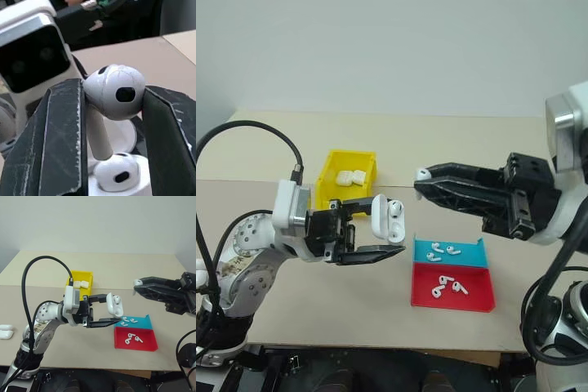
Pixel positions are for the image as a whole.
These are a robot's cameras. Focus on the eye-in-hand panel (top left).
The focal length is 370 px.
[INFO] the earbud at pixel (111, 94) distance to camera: 0.100 metres
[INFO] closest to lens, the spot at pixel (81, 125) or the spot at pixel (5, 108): The spot at pixel (81, 125)
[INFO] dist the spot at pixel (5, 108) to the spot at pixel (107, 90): 0.223 metres
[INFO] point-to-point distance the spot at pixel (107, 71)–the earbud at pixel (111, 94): 0.007 metres
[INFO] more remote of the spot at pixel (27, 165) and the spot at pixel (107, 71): The spot at pixel (107, 71)
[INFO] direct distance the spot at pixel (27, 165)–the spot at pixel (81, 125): 0.014 metres
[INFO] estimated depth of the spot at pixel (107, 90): 0.100 metres
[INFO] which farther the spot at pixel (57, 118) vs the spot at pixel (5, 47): The spot at pixel (5, 47)
